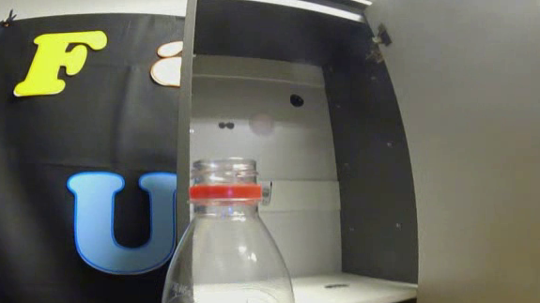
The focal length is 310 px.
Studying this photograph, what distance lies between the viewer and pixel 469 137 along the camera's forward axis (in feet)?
1.14

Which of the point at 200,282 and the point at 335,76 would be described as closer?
the point at 200,282

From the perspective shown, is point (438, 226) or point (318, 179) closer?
point (438, 226)

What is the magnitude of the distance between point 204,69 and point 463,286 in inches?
28.91

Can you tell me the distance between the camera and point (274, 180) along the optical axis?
0.67 metres

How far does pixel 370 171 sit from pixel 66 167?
2.427ft

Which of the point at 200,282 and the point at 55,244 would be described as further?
the point at 55,244

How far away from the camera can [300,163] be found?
706mm

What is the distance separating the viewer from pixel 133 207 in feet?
2.27

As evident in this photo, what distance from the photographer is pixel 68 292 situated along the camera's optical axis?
1.788 feet

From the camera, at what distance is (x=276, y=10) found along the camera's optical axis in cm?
54.6

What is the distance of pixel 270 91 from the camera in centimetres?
75.9

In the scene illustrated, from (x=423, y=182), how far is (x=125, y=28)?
103.8cm

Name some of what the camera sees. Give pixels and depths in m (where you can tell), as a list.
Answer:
- white cabinet shelf (343,293): 0.405 m
- clear plastic bottle (228,285)
- open cabinet (277,144): 0.705 m
- cabinet door (521,219)

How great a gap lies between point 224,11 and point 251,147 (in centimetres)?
34.5

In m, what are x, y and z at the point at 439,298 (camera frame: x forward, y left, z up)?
(0.337, -0.259, -0.222)

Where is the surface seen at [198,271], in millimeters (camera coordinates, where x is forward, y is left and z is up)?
(96, 25, -48)

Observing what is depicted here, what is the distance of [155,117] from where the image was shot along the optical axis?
81.1cm
